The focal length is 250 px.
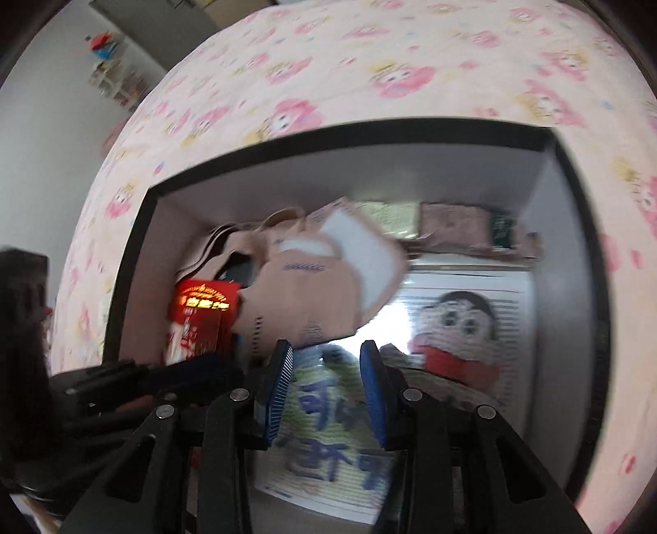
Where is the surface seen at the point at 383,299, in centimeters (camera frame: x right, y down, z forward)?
(3.3, 1.1, 14.4)

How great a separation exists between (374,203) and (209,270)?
0.133m

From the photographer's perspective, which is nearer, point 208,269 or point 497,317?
point 497,317

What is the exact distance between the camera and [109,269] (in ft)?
1.098

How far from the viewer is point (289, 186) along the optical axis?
0.159 m

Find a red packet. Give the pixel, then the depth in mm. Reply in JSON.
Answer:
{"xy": [201, 316], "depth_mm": 166}

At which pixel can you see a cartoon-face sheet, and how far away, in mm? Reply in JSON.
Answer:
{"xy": [460, 328], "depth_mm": 123}

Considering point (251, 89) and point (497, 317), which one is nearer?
point (497, 317)

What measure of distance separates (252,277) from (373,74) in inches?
11.47

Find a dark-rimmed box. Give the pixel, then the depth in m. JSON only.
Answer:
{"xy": [135, 246], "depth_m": 0.167}

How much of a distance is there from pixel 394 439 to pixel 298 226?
0.460 feet

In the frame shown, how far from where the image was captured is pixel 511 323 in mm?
112

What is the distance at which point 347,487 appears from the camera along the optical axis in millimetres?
119

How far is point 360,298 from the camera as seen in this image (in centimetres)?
14.5

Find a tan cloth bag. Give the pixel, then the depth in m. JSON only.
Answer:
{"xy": [304, 287], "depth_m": 0.152}

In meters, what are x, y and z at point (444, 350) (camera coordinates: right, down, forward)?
(0.064, 0.038, 0.123)

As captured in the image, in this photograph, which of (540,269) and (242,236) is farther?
(242,236)

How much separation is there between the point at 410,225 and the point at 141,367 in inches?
7.41

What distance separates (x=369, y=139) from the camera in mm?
114

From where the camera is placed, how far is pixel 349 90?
9.64 inches

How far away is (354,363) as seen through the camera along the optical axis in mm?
140
